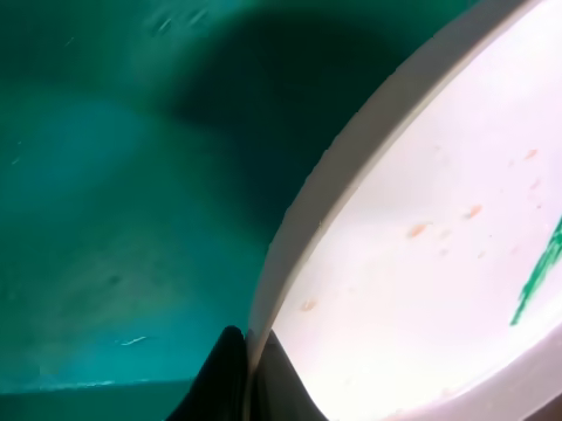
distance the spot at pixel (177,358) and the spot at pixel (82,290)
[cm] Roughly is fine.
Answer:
~6 centimeters
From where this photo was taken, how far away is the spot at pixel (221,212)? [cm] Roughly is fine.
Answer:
~16 centimeters
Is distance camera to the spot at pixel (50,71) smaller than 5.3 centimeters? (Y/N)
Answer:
N
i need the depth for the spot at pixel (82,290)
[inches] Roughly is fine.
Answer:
~6 inches
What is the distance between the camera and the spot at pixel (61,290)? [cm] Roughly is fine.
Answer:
~14 centimeters
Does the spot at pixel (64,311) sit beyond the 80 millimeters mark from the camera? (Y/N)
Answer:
Y
